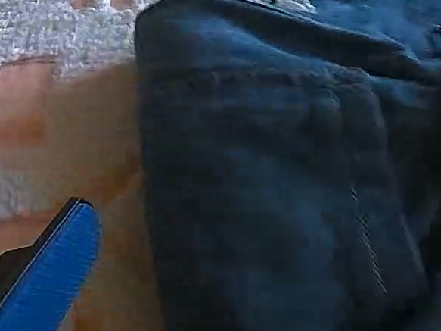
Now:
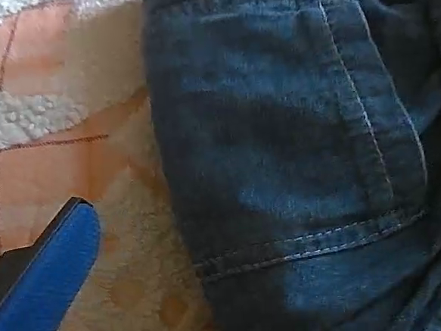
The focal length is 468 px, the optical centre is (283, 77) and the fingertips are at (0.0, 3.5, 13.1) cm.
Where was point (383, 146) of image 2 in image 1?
[380, 254]
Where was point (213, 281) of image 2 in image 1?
out of view
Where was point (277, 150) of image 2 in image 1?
[273, 253]
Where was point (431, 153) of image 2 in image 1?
[428, 257]
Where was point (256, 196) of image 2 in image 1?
[246, 292]
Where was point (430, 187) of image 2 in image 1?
[425, 289]
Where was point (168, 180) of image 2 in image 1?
[155, 266]
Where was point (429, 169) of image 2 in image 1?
[426, 275]
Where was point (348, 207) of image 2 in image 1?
[339, 311]
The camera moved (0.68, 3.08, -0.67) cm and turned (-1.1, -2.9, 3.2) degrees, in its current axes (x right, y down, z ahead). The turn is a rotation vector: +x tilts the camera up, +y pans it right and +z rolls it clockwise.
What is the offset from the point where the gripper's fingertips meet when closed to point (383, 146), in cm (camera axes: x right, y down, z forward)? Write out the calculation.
Match in image 1: (380, 254)
Lens distortion: too large to triangulate
Depth ~ 14.0 cm
Right of the camera = (x - centre x) * depth / focal length = (383 - 283) * 14.0 / 468 = 3.0 cm
Down from the camera = (y - centre y) * depth / focal length = (146 - 77) * 14.0 / 468 = 2.1 cm
Offset = (right, down, depth) - fingertips = (3.0, 2.1, 14.0) - (0.0, 3.5, 13.1) = (3.0, -1.4, 0.9) cm
Would closing now pinch that exact spot? maybe
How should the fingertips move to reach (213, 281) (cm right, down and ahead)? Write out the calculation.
Match in image 1: out of view, so can't triangulate
Depth ~ 12.7 cm
Right of the camera ~ -2.0 cm
Down from the camera ~ 6.0 cm
Offset = (right, down, depth) - fingertips = (-2.0, 6.0, 12.7) - (0.0, 3.5, 13.1) = (-2.0, 2.5, -0.4) cm
Would closing now pinch that exact spot? no
